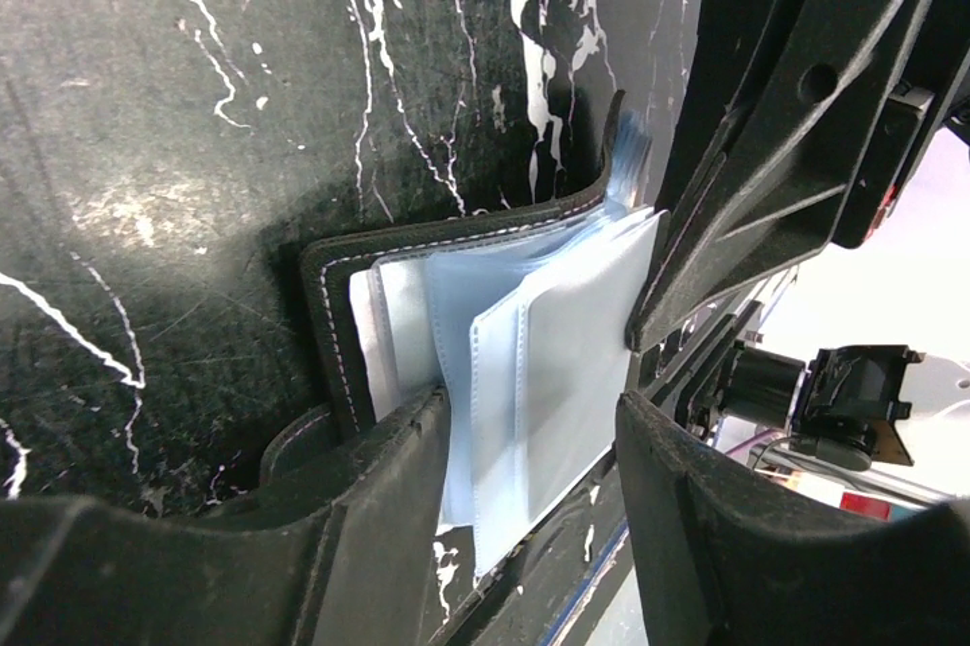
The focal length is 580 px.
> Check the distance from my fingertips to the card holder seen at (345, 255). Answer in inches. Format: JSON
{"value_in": 2.3}
